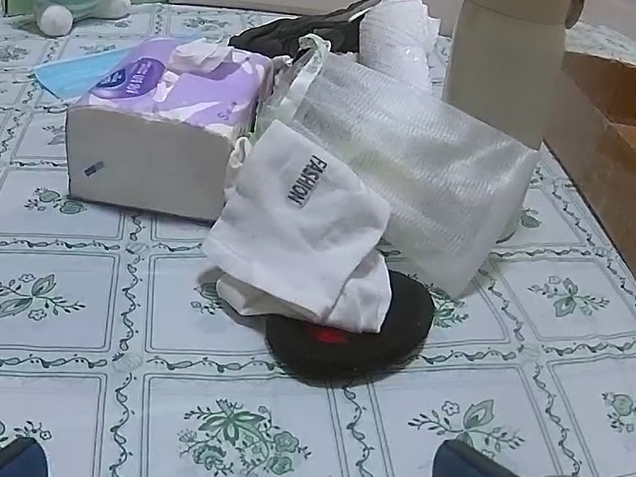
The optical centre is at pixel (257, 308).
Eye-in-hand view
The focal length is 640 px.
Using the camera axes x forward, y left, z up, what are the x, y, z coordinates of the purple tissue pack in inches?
(13.2, 1.6, 3.5)
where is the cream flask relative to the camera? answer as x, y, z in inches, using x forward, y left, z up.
(11.9, -5.6, 5.5)
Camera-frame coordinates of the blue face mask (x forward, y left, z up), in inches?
(20.3, 5.5, 7.6)
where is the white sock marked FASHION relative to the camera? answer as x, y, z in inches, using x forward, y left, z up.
(12.1, -1.1, 1.1)
